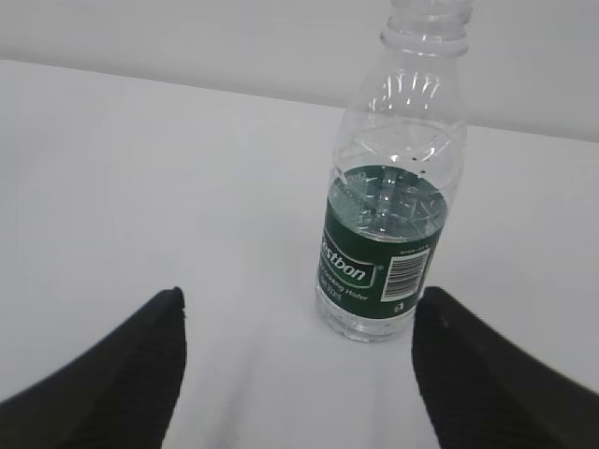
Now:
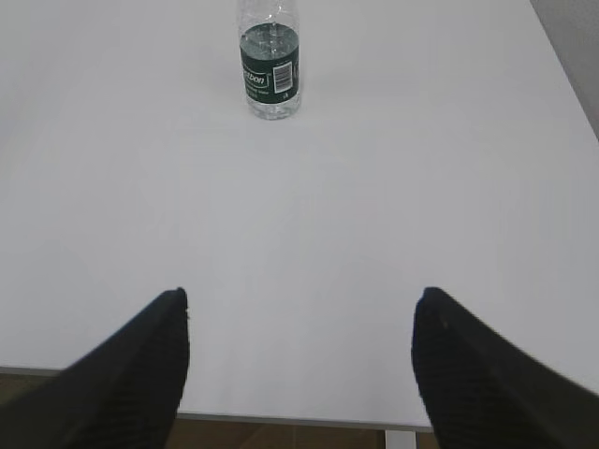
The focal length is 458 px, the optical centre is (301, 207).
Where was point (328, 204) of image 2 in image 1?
out of view
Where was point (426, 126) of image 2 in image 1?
out of view
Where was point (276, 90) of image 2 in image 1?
[385, 296]
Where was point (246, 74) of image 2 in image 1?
[329, 254]
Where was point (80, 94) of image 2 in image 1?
[32, 233]
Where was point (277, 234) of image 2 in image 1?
out of view
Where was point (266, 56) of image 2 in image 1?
[382, 233]
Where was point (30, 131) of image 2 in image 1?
out of view
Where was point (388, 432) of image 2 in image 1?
out of view
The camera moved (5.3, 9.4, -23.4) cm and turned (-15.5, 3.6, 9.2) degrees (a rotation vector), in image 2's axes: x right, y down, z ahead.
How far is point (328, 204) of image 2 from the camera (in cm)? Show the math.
Same point in image 1: out of view, so can't triangulate
Depth ≈ 42.8 cm
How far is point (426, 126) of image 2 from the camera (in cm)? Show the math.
Same point in image 1: out of view, so can't triangulate
Depth ≈ 49.1 cm
